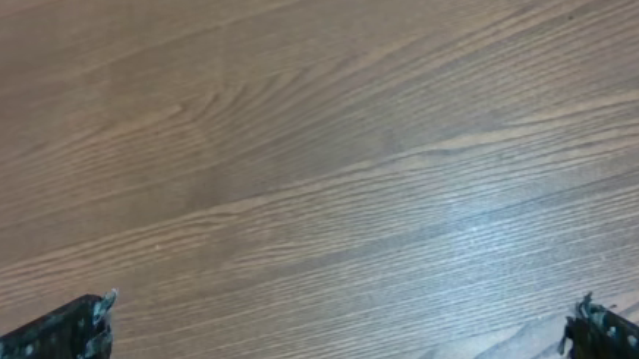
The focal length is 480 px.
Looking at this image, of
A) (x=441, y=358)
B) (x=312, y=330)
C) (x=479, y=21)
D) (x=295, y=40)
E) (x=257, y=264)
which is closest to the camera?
(x=441, y=358)

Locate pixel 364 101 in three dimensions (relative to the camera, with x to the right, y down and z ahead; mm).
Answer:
(43, -74, 450)

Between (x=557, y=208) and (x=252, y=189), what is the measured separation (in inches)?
10.27

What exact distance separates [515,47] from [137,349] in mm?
429

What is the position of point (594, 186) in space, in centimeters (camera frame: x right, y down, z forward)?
(22.5, 0.6, 37.7)

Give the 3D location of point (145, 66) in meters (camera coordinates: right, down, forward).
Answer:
(-0.187, -0.123, 0.521)

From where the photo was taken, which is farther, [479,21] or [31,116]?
[31,116]

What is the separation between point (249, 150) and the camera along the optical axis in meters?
0.45

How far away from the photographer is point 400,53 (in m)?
0.47

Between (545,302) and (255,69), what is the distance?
343mm

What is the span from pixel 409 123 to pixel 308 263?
0.15 m

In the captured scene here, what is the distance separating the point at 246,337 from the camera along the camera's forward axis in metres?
0.39

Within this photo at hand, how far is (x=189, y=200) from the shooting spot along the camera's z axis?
1.462 ft

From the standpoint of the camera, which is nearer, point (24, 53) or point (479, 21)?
point (479, 21)

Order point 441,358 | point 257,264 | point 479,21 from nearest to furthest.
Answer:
point 441,358
point 257,264
point 479,21

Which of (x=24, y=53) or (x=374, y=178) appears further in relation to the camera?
(x=24, y=53)

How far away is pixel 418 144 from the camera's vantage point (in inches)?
16.62

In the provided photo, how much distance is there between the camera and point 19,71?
1.819 feet

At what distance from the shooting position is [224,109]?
0.48 metres

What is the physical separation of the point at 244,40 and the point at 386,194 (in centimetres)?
23.6

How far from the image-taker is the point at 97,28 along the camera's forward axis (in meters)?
0.56

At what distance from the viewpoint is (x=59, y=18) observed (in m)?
0.58

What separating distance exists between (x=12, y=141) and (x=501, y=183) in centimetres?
49.3
